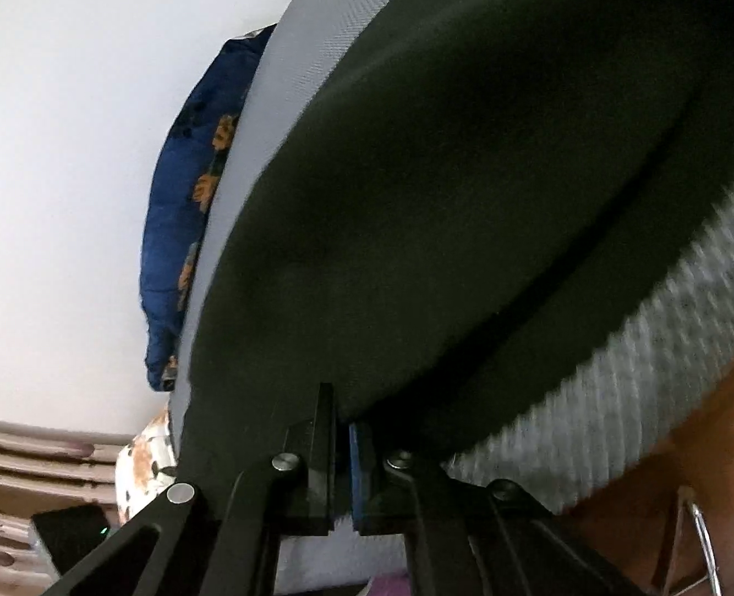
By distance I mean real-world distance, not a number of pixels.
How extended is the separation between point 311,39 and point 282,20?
0.200 meters

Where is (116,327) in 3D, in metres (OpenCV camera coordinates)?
(-0.641, 0.073, 0.701)

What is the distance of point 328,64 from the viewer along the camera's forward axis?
220 mm

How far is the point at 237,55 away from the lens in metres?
0.389

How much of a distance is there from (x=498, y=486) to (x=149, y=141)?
671 mm

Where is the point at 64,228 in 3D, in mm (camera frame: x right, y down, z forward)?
(-623, -152, 487)

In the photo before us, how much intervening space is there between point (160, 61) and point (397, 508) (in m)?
0.649

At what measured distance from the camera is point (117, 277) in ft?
2.035

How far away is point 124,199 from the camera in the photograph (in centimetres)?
52.1

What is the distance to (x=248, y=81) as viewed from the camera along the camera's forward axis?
0.420 m

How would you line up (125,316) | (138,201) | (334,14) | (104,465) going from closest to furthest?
(334,14) → (138,201) → (125,316) → (104,465)

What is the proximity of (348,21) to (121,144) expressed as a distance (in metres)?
0.499

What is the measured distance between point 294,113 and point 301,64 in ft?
0.228

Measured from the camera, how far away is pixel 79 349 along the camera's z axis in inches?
27.12

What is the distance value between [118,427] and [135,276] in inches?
30.07

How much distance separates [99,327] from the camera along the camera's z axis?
0.677 meters

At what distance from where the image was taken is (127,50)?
0.342 metres

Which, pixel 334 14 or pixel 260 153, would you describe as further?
pixel 260 153

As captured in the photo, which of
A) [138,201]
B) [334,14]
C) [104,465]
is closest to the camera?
[334,14]

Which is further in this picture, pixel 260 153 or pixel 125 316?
pixel 125 316

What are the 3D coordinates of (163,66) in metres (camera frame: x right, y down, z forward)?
(-0.329, -0.397, 0.394)

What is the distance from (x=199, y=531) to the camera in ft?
0.188

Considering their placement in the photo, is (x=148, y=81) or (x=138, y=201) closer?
(x=148, y=81)
